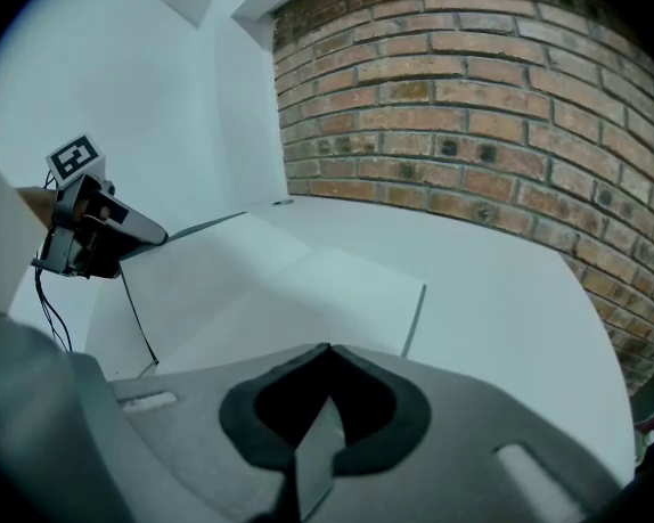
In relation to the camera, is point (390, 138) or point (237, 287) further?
point (390, 138)

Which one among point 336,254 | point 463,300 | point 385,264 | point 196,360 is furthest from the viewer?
point 336,254

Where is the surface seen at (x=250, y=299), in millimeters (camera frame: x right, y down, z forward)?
(-77, 38, 162)

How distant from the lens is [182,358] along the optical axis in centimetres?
10.5

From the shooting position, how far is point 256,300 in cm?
16.1

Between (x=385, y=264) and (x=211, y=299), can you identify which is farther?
(x=385, y=264)

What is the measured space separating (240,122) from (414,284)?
611mm

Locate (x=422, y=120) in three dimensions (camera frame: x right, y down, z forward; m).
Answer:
(0.197, -0.292, 0.272)

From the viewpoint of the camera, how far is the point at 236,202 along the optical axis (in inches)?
19.37

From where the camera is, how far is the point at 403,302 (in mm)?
148

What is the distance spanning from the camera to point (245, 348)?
0.117 meters

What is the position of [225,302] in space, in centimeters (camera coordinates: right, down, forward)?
(-10.4, 4.2, 15.9)

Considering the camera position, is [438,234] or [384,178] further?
[384,178]

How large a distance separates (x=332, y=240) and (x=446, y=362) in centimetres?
20.9

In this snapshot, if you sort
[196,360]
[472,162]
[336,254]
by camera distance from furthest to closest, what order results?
1. [472,162]
2. [336,254]
3. [196,360]

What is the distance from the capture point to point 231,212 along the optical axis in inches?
19.33

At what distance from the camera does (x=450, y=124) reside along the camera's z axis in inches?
9.60

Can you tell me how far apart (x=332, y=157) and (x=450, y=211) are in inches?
13.21

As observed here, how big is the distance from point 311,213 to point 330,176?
168 mm

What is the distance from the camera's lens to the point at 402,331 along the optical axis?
12.3cm

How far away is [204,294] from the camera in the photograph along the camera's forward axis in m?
0.169

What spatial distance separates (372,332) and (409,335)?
29 mm

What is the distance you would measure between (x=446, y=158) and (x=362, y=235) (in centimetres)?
25.1
